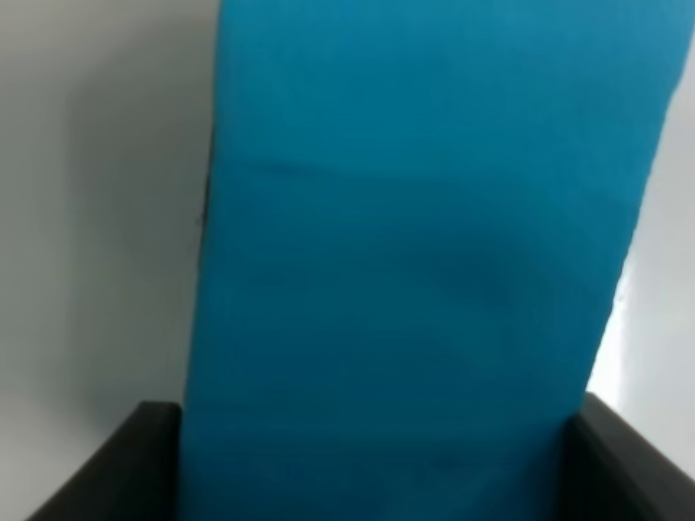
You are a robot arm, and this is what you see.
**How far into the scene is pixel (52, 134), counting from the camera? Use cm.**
13.9cm

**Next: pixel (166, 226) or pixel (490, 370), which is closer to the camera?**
pixel (490, 370)

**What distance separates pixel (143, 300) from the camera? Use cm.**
14.6cm

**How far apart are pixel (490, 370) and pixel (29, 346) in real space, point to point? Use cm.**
8.0cm

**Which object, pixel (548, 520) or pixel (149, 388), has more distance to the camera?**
pixel (149, 388)

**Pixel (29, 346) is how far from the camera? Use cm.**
14.6cm

